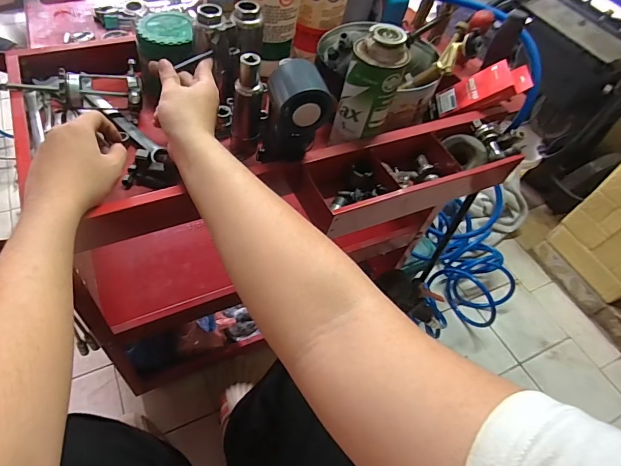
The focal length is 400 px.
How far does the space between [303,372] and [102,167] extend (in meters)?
0.291

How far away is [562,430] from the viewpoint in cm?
21.4

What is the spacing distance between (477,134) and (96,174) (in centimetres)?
50.4

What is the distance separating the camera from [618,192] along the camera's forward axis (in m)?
1.179

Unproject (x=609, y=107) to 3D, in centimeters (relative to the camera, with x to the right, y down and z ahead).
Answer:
(82.7, -36.2, 124.8)

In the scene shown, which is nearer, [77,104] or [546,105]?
[77,104]

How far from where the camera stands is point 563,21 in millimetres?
1177

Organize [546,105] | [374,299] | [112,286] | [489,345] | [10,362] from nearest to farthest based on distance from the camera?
[10,362] → [374,299] → [112,286] → [489,345] → [546,105]

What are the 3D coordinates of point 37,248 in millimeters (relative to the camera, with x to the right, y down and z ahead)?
(-221, 12, 297)

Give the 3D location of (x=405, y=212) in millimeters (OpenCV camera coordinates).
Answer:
(188, -46, 863)

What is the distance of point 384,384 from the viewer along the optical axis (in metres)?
0.251

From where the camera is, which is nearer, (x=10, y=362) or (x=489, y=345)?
(x=10, y=362)

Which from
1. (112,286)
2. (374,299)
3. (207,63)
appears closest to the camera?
(374,299)

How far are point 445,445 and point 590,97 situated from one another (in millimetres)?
1341

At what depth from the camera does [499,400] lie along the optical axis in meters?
0.233

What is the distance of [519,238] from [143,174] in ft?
4.540

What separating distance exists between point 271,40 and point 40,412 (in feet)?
1.955

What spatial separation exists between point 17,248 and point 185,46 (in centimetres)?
38.0

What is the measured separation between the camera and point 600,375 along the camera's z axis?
4.192 ft

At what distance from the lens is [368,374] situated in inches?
10.23

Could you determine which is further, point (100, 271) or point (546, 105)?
point (546, 105)

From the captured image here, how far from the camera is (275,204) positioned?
1.198ft

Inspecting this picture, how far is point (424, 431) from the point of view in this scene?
0.230m
